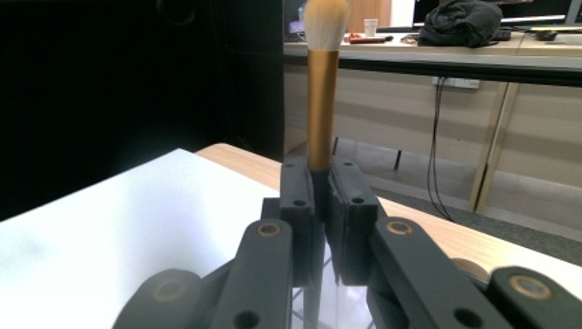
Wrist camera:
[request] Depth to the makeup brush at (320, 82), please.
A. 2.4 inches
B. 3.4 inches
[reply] B.
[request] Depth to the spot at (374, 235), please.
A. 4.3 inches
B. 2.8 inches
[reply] B.
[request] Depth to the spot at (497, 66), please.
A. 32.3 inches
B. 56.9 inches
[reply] A.
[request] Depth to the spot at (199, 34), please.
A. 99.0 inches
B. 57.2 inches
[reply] B.
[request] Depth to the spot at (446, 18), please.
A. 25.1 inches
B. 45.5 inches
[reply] B.
